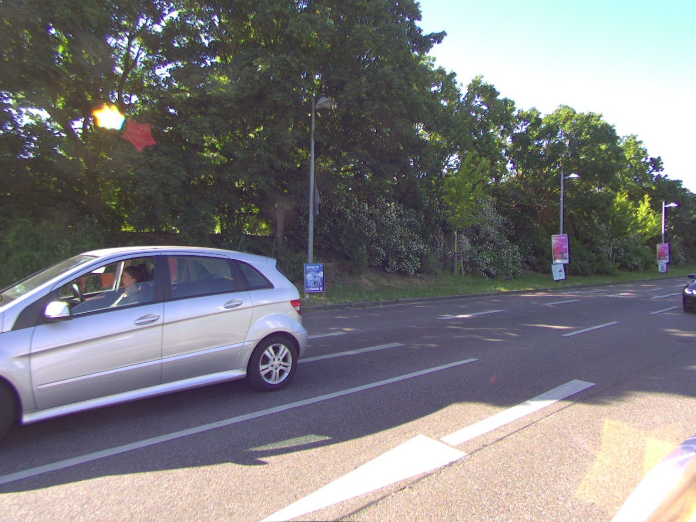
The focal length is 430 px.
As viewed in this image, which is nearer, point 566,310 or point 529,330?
point 529,330

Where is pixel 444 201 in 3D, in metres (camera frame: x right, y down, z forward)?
(5.83, -3.49, 26.55)

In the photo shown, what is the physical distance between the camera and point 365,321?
1052 cm

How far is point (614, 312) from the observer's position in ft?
41.4

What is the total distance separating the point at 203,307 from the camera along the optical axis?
14.1ft

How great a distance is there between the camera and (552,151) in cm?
2756

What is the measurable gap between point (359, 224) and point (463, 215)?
237 inches

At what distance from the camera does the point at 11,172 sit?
1382 cm

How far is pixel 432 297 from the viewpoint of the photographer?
16013 millimetres

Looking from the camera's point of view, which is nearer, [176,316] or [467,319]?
[176,316]

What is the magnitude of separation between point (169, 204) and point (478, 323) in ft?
29.7

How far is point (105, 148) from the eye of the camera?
11.4 metres

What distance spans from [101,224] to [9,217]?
3428 millimetres

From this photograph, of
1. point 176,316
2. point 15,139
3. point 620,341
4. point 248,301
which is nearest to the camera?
point 176,316

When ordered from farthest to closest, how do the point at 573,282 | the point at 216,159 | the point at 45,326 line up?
the point at 573,282 → the point at 216,159 → the point at 45,326

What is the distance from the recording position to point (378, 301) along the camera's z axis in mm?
14195

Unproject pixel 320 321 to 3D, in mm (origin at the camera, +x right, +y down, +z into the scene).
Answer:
(-658, 1379, 10216)

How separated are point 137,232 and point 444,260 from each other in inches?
645

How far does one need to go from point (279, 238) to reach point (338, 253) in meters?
3.99

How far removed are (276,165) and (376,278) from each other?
23.8ft

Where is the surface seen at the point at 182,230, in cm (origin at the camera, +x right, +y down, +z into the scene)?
(-508, -90, 1298)

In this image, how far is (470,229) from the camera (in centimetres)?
2670
